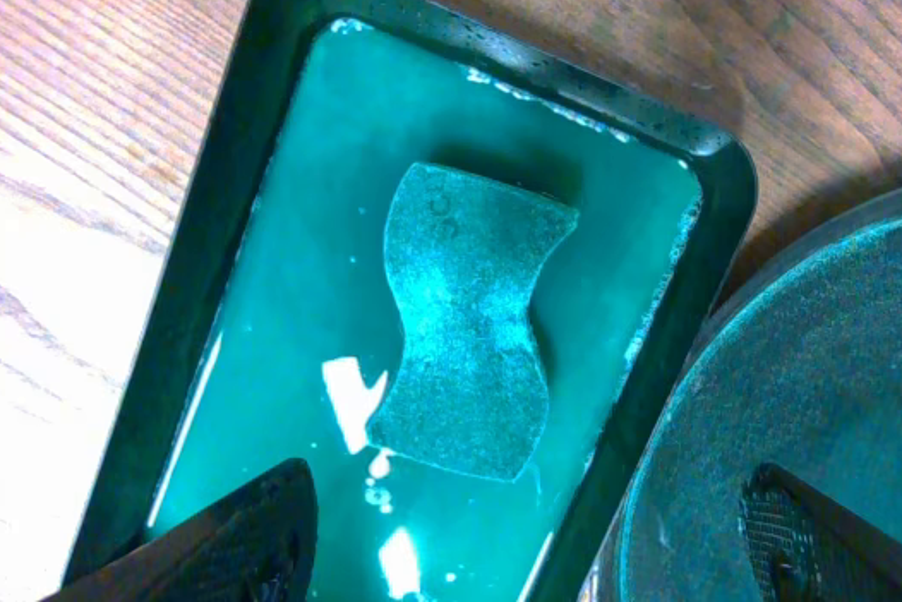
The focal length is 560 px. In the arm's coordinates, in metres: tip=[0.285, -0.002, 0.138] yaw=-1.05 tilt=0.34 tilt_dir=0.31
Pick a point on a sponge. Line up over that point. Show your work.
Sponge: pixel (467, 328)
Where the gripper would land: (504, 341)
Offset right in the image ≈ -0.014 m
Offset up in the image ≈ 0.006 m
Image right, in the arm's axes = (cos(yaw), sin(yaw)) = (cos(-1.05), sin(-1.05)) = (0.498, -0.867)
Image up, in the arm's axes = (-sin(yaw), cos(yaw)) = (0.867, 0.498)
Move = offset right × image right + offset up × image up = -0.014 × (0.498, -0.867) + 0.006 × (0.867, 0.498) = (-0.002, 0.015) m
New position = tip + move = (0.285, -0.002) + (-0.002, 0.015) = (0.283, 0.013) m
Distance to move = √((-0.002)² + 0.015²) = 0.015 m
Lined up already (within 0.02 m)? 0.015 < 0.02, so yes
